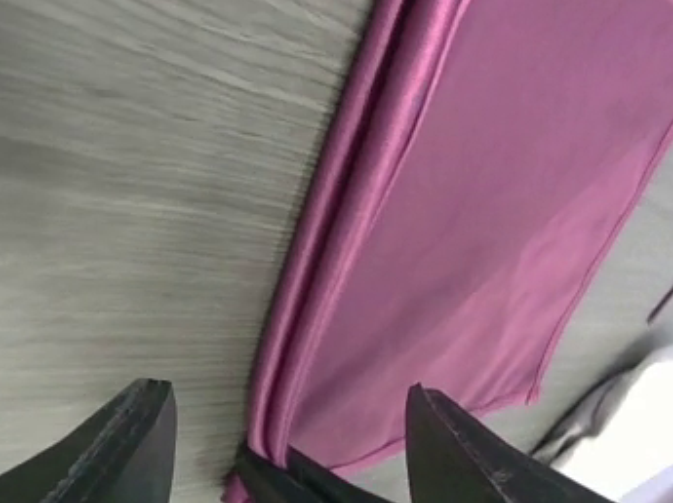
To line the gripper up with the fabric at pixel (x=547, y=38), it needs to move 8.4 cm right.
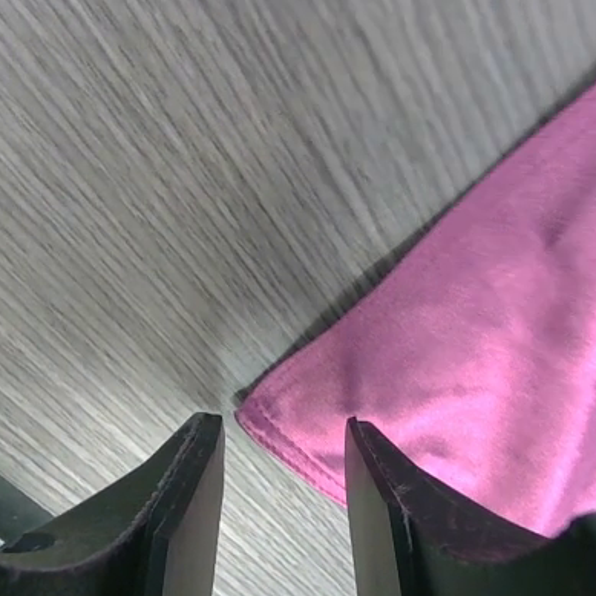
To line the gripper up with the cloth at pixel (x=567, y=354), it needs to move 7.6 cm right.
